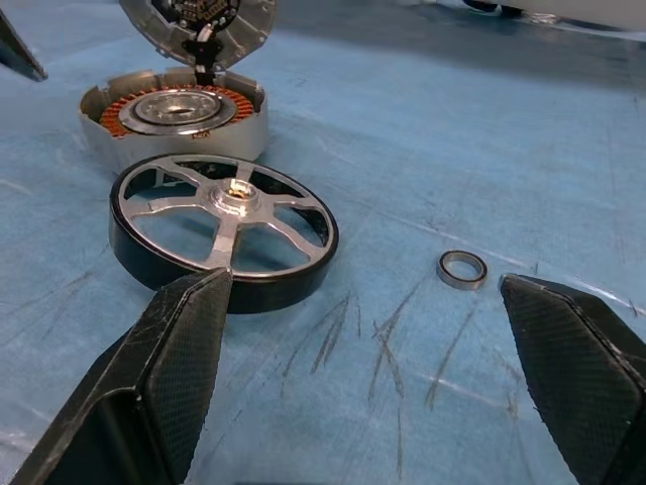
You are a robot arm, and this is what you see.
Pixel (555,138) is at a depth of 26.2 cm.
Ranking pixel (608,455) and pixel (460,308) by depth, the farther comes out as pixel (460,308).
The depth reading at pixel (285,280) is 13.4 cm.
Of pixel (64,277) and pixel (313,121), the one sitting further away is pixel (313,121).
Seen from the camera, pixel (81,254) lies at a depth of 16.6 cm.
